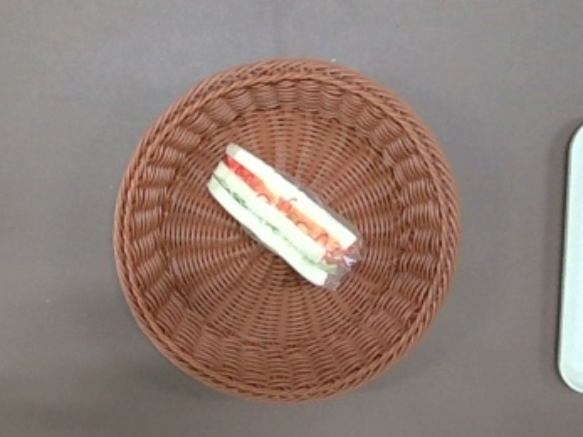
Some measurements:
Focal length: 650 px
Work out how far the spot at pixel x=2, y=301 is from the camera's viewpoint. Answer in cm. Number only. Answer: 59.6
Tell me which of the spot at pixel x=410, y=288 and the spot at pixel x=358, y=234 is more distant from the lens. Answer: spot at pixel x=410, y=288
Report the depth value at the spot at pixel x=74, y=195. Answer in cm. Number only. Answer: 59.0
